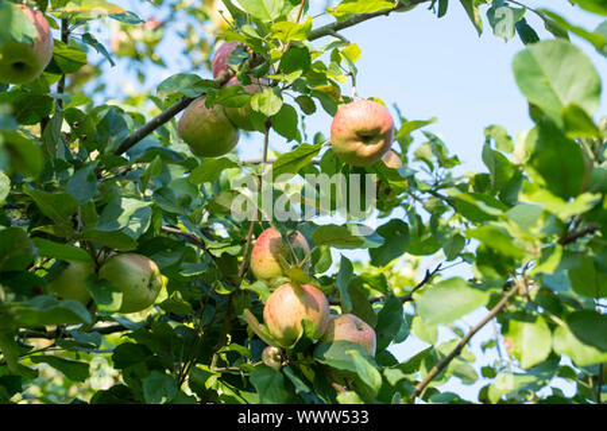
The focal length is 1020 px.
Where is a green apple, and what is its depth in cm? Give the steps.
Pixel: (362, 132)
Endpoints: (348, 163), (374, 101)
Span in pixels = √((374 − 348)² + (163 − 101)²) = 67 px
Real span ≈ 7.7 cm
Distance = focal length × real span ÷ span in pixels = 1020 × 7.7 ÷ 67 = 117.2 cm
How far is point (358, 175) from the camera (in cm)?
125.1
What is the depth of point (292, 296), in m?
1.079
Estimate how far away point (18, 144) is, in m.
0.740
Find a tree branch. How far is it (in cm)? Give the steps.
Pixel: (466, 341)
Endpoints: (412, 400), (522, 279)
Span in pixels = √((522 − 412)² + (400 − 279)²) = 164 px
Real span ≈ 15.0 cm
Distance = focal length × real span ÷ span in pixels = 1020 × 15.0 ÷ 164 = 93.3 cm
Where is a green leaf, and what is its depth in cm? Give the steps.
Pixel: (557, 77)
Endpoints: (515, 55), (598, 101)
Span in pixels = √((598 − 515)² + (101 − 55)²) = 95 px
Real span ≈ 7.6 cm
Distance = focal length × real span ÷ span in pixels = 1020 × 7.6 ÷ 95 = 81.6 cm
